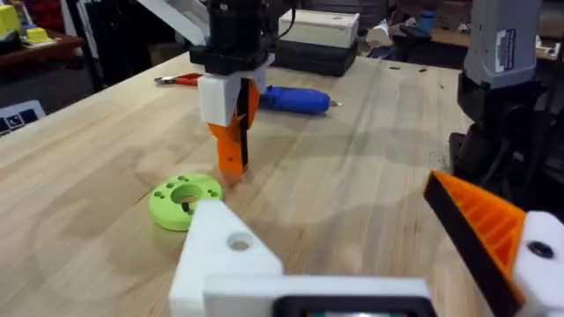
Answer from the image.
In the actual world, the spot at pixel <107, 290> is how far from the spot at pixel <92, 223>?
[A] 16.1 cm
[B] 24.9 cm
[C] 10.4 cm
[C] 10.4 cm
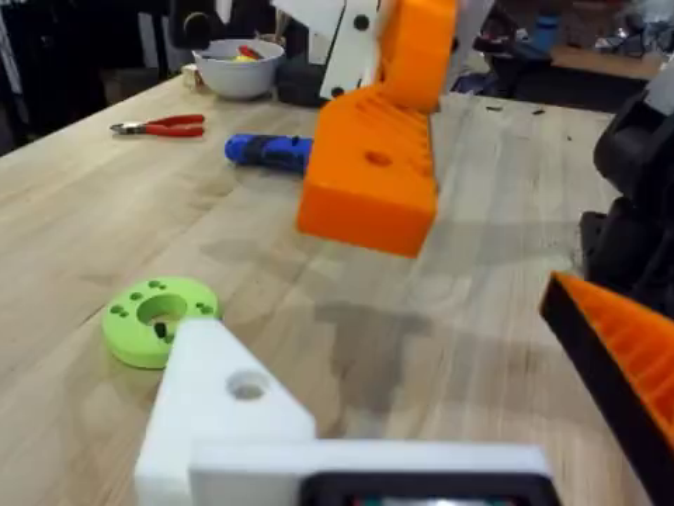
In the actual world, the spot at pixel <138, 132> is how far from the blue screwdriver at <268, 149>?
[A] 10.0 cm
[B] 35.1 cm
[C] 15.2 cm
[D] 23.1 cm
[D] 23.1 cm
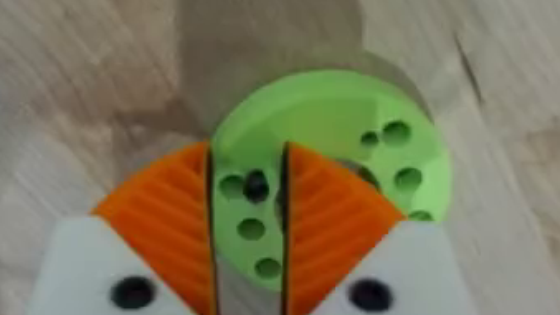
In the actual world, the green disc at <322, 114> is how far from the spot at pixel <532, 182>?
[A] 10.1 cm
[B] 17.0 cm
[A] 10.1 cm
